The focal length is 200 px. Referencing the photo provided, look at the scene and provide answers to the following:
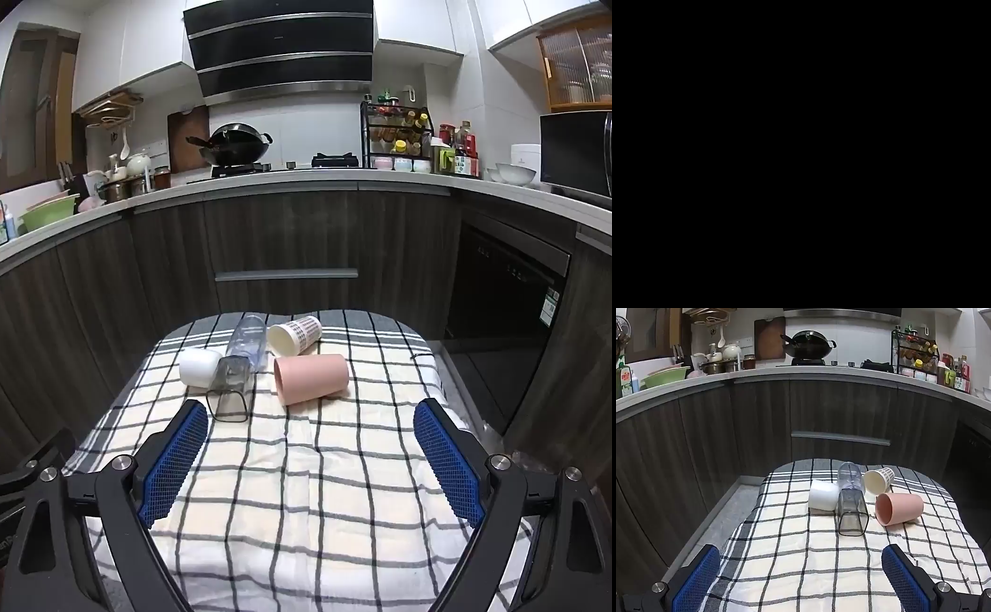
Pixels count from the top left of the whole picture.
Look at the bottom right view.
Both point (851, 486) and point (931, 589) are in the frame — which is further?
point (851, 486)

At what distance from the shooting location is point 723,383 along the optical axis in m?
1.050

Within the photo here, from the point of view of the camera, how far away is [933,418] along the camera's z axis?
952 millimetres

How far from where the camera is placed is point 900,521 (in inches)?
15.26

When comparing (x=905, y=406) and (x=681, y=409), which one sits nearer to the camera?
(x=681, y=409)

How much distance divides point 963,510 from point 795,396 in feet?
3.634

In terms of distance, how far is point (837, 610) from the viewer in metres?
0.232

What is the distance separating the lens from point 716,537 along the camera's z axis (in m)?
0.966

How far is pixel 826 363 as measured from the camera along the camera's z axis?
146.8cm

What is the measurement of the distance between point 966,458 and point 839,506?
2.883ft

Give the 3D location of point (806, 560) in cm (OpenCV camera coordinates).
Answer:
(0.6, 18.3, 32.5)

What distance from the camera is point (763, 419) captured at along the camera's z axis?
46.30 inches

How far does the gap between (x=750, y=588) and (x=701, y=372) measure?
5.082ft

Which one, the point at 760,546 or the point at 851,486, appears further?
the point at 851,486

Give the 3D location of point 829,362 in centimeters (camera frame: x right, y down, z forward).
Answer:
(21.0, -80.2, 145.6)

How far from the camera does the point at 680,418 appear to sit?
0.741 meters

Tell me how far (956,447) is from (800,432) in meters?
0.949
